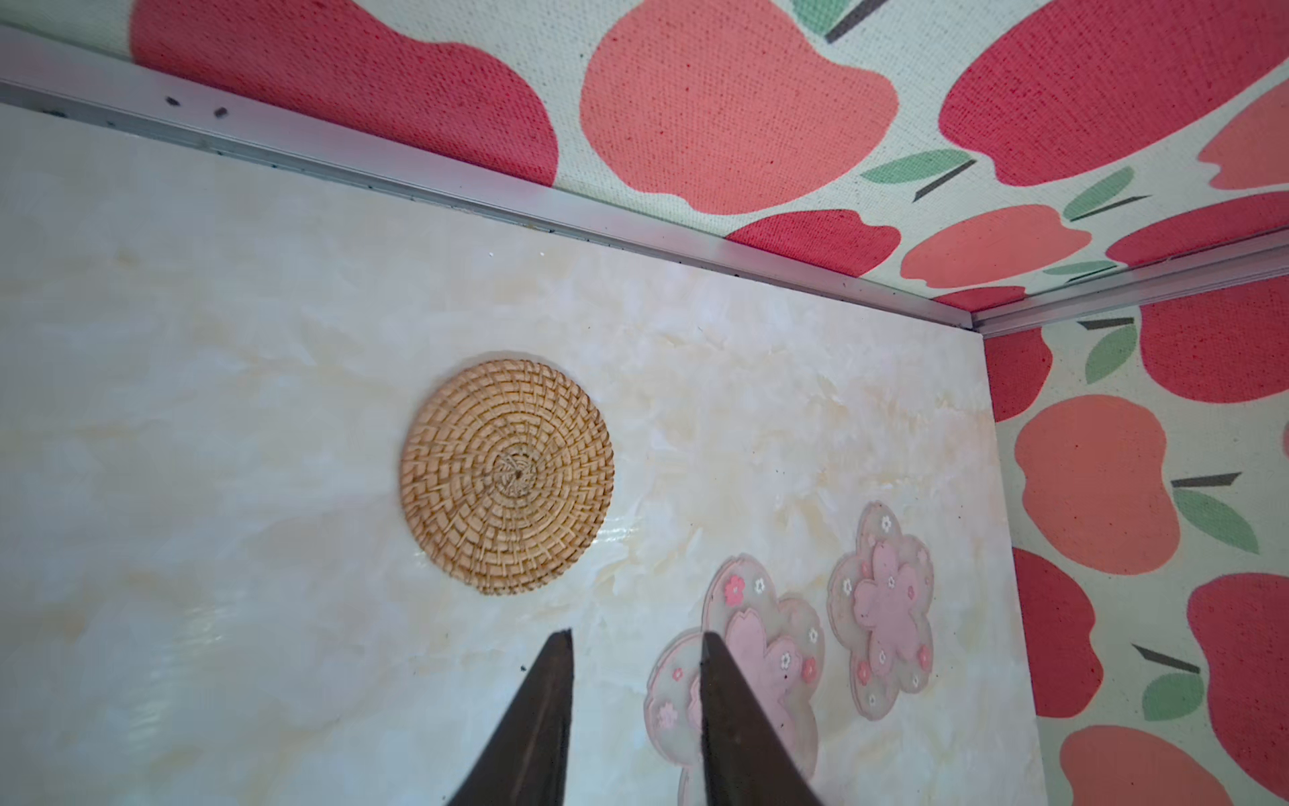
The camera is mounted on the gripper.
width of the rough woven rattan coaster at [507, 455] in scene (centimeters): 11
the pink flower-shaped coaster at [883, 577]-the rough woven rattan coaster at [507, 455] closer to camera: rough woven rattan coaster
